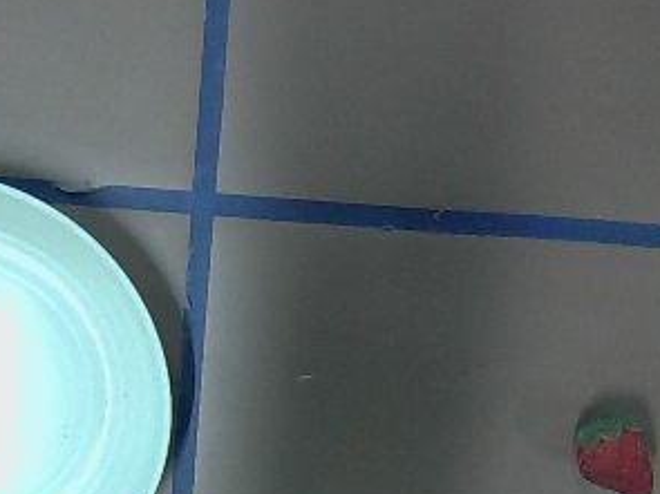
<question>How wide must the gripper open to fit around the strawberry at x=611, y=443? (in inches) Tell me briefly.</question>
<answer>Looks like 1.1 in.</answer>
<question>Quick one: depth of the strawberry at x=611, y=443? (in inches) Tell me briefly.</question>
<answer>I'd estimate 17.3 in.</answer>
